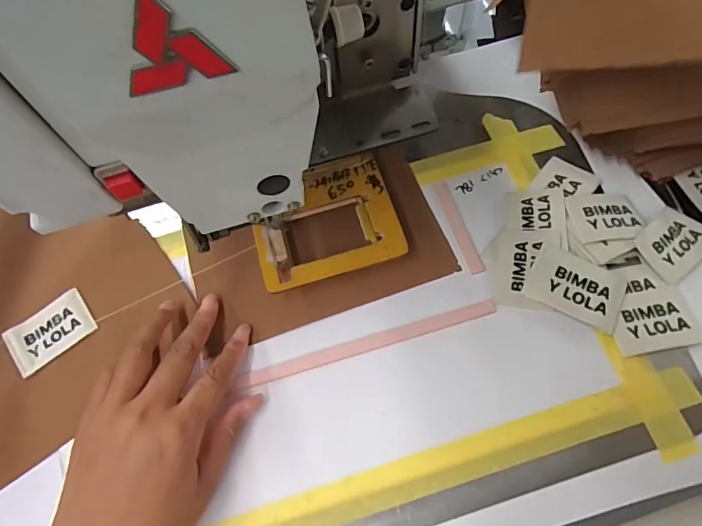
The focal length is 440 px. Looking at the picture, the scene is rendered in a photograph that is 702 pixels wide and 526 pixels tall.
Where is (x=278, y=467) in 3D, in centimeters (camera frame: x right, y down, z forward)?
(-4.6, 12.9, 27.7)

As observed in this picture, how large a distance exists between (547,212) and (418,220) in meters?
0.096

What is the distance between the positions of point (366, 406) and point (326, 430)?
30 millimetres

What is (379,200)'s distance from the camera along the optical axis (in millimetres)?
334

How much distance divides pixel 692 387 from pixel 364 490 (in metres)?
0.220

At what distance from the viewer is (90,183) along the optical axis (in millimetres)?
201

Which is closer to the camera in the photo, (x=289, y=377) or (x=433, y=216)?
(x=289, y=377)

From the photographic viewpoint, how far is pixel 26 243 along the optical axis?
1.159 ft

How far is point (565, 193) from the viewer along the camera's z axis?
337mm

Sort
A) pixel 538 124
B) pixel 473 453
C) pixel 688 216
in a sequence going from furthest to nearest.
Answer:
pixel 538 124 → pixel 688 216 → pixel 473 453

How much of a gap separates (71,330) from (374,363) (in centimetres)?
22.3

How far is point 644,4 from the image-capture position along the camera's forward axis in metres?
0.269

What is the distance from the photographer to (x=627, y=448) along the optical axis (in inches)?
10.69

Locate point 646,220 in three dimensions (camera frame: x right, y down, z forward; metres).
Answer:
(0.219, -0.031, 0.326)

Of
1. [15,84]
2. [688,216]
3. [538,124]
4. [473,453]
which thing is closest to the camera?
[15,84]

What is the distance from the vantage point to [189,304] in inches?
12.67

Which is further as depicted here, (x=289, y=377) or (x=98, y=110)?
(x=289, y=377)

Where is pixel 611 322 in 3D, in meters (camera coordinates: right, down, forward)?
(0.175, 0.040, 0.297)

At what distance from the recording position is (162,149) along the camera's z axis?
0.637ft

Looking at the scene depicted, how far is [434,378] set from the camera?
295 millimetres

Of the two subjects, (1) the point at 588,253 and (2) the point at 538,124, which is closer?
(1) the point at 588,253

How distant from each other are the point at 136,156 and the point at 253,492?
0.206 metres

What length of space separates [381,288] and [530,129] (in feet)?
0.636
